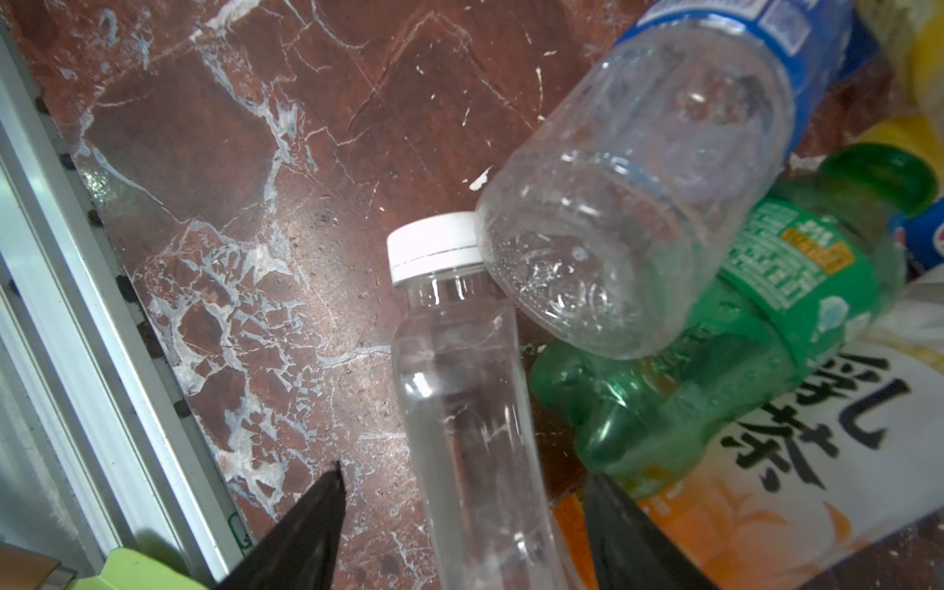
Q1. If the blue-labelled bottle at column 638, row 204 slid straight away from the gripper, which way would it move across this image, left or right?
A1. right

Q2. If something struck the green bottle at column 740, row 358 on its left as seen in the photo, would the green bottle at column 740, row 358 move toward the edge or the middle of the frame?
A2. the edge

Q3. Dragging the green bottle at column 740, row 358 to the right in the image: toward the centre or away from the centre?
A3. away from the centre

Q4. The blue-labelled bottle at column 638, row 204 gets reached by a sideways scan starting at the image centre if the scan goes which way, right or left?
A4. right

